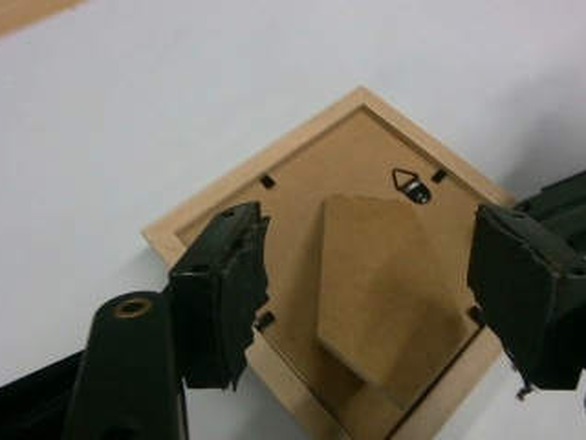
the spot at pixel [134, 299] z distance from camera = 74mm
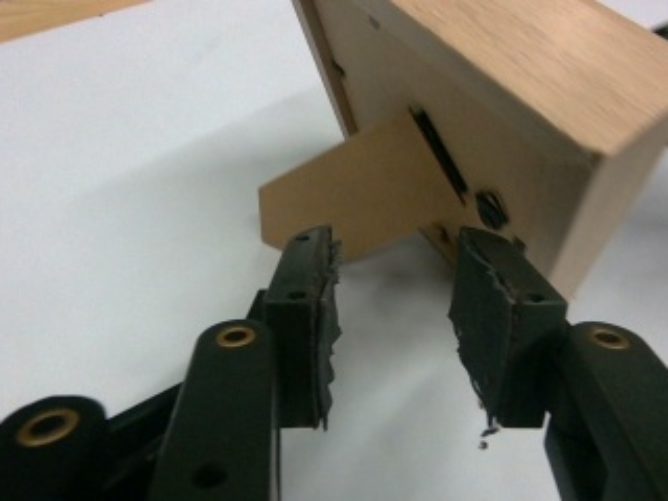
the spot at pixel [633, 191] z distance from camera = 82mm
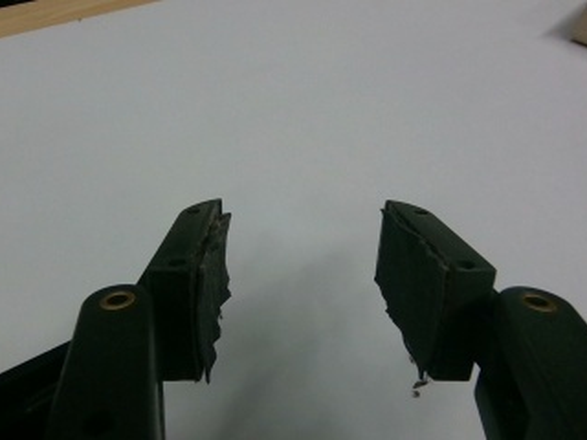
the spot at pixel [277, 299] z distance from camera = 150mm
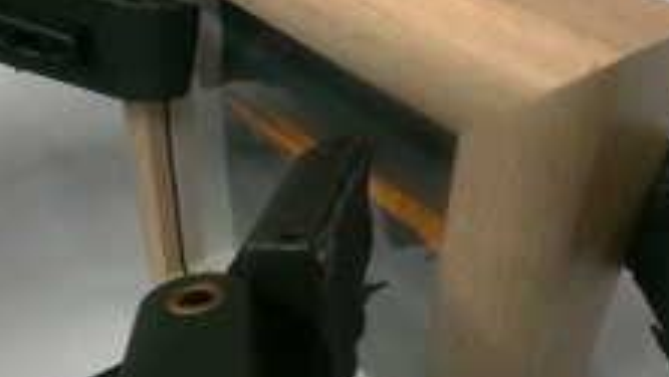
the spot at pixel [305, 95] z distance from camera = 112mm
